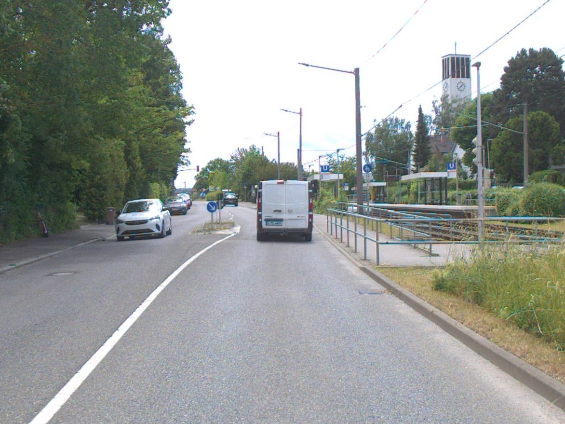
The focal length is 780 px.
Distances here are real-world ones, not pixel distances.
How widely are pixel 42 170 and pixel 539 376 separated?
2576 cm

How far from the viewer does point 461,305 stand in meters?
9.77

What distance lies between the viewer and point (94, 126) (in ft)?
98.7

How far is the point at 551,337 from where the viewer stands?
7.70m

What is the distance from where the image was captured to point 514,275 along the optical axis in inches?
381

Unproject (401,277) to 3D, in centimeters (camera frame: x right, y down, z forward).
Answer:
(209, 108, 1367)

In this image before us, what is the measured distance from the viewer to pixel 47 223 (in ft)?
101

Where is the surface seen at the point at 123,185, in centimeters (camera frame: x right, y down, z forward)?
(-1035, -160, 5039)

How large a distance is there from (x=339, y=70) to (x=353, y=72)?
0.88 metres

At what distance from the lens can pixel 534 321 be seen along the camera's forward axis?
818 centimetres

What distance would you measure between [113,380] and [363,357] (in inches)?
94.8

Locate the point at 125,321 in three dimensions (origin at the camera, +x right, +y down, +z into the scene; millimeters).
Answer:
(-1900, 1256, 9406)

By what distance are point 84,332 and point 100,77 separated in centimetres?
1850

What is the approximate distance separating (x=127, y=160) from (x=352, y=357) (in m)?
52.9

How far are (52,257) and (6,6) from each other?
20.0 feet

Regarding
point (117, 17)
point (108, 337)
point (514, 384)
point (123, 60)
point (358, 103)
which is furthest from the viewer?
point (358, 103)

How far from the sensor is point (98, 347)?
780 centimetres

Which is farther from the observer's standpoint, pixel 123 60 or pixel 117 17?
pixel 123 60

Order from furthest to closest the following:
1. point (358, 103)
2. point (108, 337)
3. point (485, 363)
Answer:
1. point (358, 103)
2. point (108, 337)
3. point (485, 363)

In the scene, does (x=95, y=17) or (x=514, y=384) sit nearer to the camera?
(x=514, y=384)

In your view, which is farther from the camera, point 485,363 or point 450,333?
point 450,333

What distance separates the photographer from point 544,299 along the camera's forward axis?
815cm

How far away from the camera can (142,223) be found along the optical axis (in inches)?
1128
